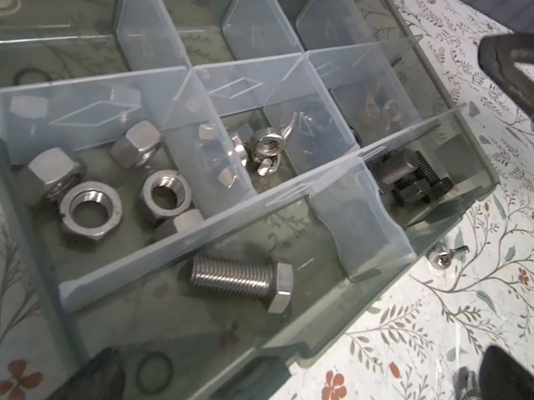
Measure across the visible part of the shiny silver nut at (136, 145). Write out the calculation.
True size ~ 2.3 cm
Opposite edges: (118, 163), (156, 128)
Apparent size = sqrt((156 - 118)**2 + (163 - 128)**2) = 52 px
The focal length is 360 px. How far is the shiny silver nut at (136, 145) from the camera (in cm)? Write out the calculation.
Distance from the camera = focal length * true size / apparent size = 360 * 2.3 / 52 = 15.9 cm
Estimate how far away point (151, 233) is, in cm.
17.5
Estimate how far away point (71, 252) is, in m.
0.155
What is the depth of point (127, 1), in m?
0.184
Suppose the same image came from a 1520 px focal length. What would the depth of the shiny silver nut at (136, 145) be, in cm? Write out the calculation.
Distance from the camera = focal length * true size / apparent size = 1520 * 2.3 / 52 = 67.2 cm
